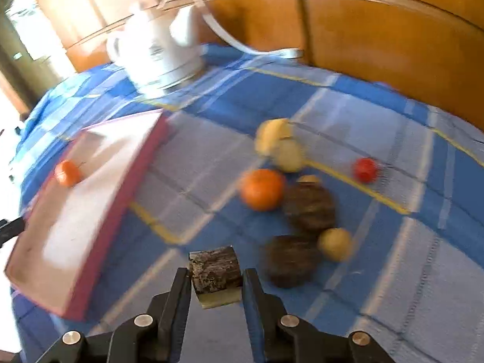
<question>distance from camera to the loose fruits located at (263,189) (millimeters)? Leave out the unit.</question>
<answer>202</answer>
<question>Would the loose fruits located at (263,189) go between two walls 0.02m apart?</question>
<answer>No</answer>
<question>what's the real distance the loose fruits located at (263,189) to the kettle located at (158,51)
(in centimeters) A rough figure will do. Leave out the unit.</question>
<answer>33</answer>
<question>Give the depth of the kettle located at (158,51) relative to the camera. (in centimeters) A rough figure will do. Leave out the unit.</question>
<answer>35</answer>
